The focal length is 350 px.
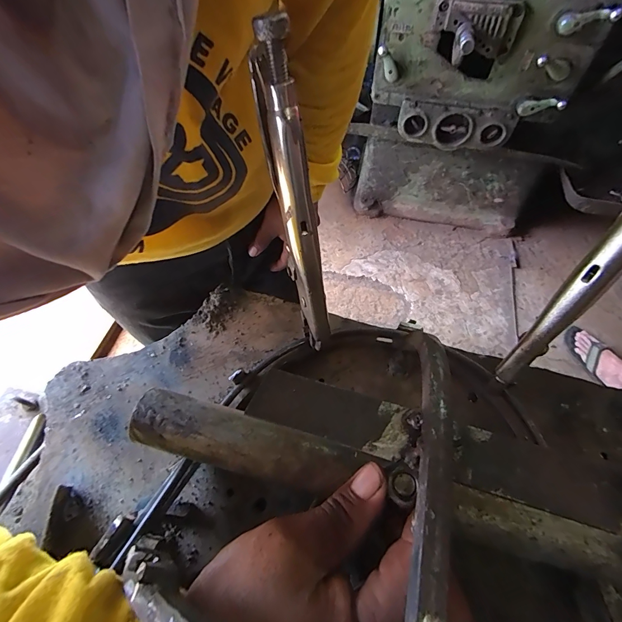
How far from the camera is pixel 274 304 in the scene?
0.934 feet

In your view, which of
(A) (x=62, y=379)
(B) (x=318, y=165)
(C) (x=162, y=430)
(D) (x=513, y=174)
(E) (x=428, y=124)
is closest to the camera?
(C) (x=162, y=430)

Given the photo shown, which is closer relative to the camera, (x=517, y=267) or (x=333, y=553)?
(x=333, y=553)

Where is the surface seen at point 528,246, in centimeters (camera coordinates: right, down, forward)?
(87.2, -25.6, 140.4)

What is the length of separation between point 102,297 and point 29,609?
409 millimetres

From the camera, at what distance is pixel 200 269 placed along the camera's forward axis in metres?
0.479

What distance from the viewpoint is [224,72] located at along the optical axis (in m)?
0.215

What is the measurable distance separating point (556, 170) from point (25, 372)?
162.3cm

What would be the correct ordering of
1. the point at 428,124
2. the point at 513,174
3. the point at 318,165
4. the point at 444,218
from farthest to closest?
the point at 444,218
the point at 513,174
the point at 428,124
the point at 318,165

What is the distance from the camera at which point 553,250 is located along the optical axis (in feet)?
4.550

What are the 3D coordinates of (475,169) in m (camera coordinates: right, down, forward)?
(0.615, -0.531, 1.313)

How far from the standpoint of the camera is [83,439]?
235mm

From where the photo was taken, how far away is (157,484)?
22.4 centimetres

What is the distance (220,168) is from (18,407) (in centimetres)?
55.2

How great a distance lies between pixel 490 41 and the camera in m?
0.880

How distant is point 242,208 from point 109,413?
21.0 cm

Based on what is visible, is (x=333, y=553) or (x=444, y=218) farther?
(x=444, y=218)

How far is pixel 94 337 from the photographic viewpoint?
2.406 ft

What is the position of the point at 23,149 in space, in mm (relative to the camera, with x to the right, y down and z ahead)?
(-126, -71, 154)

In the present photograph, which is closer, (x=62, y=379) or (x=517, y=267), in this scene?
(x=62, y=379)

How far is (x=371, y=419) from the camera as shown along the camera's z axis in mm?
149

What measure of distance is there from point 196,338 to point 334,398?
15.3 centimetres

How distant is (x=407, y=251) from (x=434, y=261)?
0.121 m
